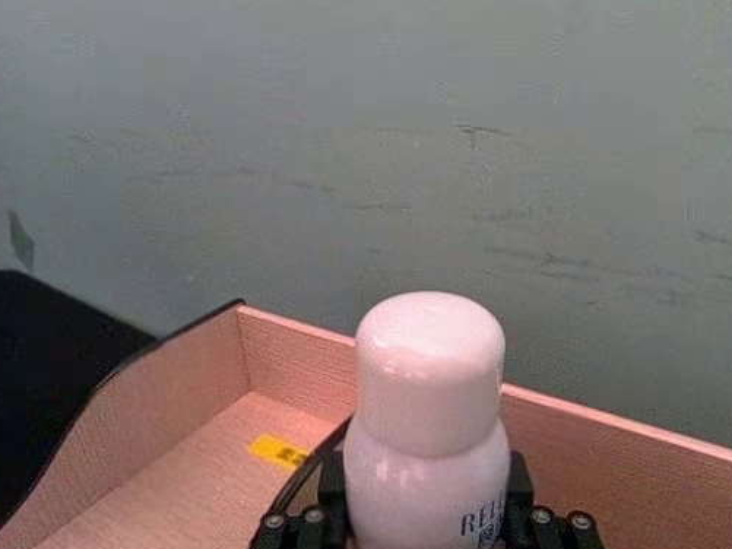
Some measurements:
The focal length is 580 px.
Q1. distance camera the spot at x=259, y=314
Give it in m. Answer in JSON.
A1. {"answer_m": 0.303}

Q2. What is the distance between the camera and the spot at x=56, y=148, in m? Answer in JSON.
A2. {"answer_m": 0.557}

Q3. Can you estimate how far the spot at x=56, y=148 is from the spot at x=285, y=118, in m? Answer in JSON.
A3. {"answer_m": 0.317}

Q4. what is distance of the spot at x=607, y=479 to the camera
Give it in m. Answer in JSON.
A4. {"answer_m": 0.212}

Q5. What's the range from the camera to the spot at x=84, y=533, in m? Answer in JSON.
A5. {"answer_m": 0.244}

Q6. Which is the more faraway one, the spot at x=628, y=184 or the spot at x=285, y=118? Answer in JSON.
A6. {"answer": "spot at x=285, y=118"}

Q7. How far from the camera would you say the spot at x=195, y=175 is, in m? Answer in JSON.
A7. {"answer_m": 0.436}

Q8. How much distance lies between the spot at x=84, y=533 and the spot at x=628, y=184, point to point, in m? Answer in JSON.
A8. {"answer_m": 0.274}

